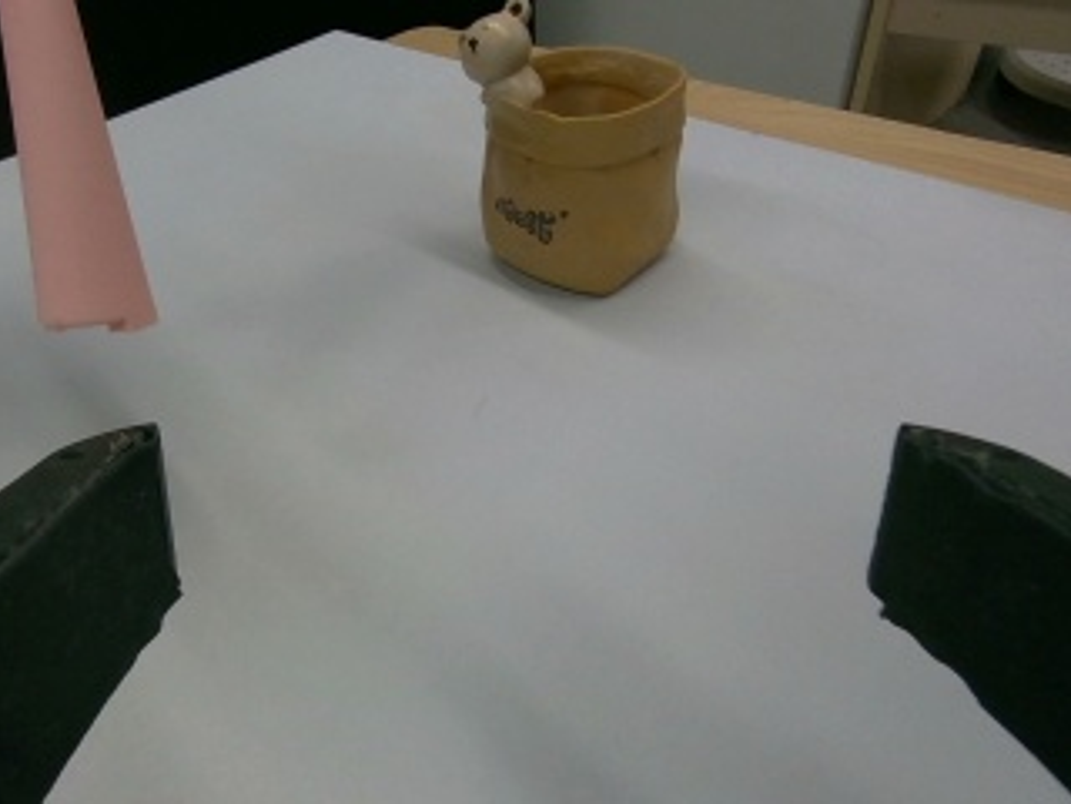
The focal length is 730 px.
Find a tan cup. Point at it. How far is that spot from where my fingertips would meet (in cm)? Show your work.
Where the fingertips would meet: at (511, 443), depth ~ 11.2 cm
Tan cup: at (580, 152), depth ~ 26.2 cm
Ahead = object depth - fingertip depth = 26.2 - 11.2 = 15.0 cm
Right of the fingertips ~ 3.7 cm
Down from the fingertips ~ -9.6 cm
Total distance = sqrt(ahead**2 + right**2 + down**2) = sqrt(15.0**2 + 3.7**2 + (-9.6)**2) = 18.2 cm
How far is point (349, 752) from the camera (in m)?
0.180
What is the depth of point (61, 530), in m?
0.069
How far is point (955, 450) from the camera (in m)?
0.081
